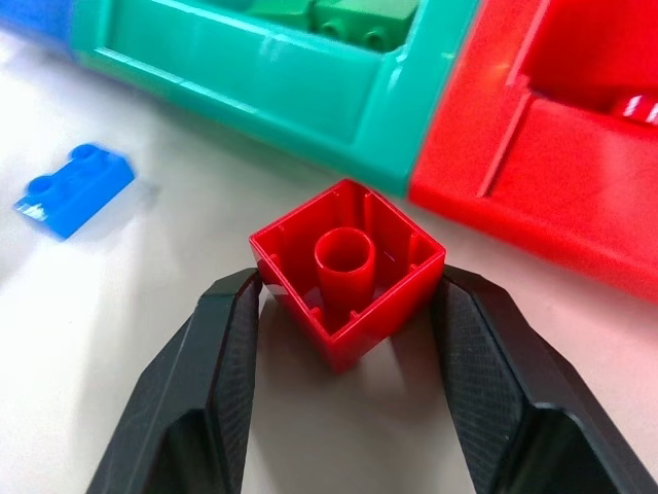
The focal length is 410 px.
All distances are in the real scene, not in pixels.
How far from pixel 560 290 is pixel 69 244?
0.135m

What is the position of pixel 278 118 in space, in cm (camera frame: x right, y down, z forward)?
(-1.0, -2.8, 8.9)

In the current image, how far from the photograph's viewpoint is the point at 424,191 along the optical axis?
0.084 meters

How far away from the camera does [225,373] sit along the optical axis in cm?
6.5

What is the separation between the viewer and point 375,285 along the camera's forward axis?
0.312ft

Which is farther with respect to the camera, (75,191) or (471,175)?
(75,191)

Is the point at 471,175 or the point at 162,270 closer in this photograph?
the point at 471,175

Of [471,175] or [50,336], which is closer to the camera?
[471,175]

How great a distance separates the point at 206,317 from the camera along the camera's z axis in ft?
0.233

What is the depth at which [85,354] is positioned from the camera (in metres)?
0.100

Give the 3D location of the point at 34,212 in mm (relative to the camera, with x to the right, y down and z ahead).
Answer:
(-86, -10, 120)

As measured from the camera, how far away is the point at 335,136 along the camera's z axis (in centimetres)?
8.6

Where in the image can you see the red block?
(349,269)

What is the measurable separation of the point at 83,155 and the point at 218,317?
9.5 centimetres

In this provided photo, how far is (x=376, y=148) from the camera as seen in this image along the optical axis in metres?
0.084

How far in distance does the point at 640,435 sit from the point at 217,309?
0.086m

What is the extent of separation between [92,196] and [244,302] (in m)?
0.077

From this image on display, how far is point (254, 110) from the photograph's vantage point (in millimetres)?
92
